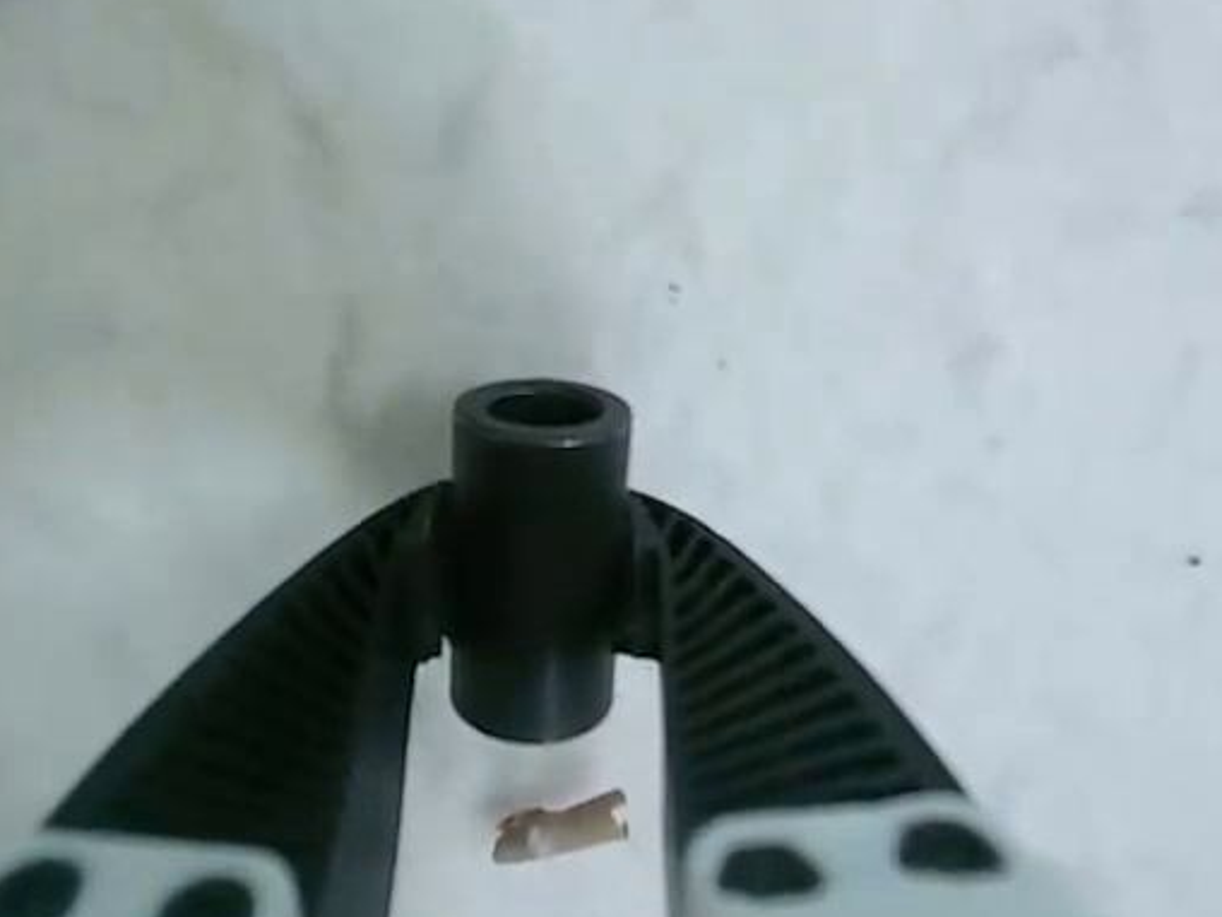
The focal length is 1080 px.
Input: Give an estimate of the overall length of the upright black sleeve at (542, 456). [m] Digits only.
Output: 0.041
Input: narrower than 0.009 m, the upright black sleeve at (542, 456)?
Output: No.
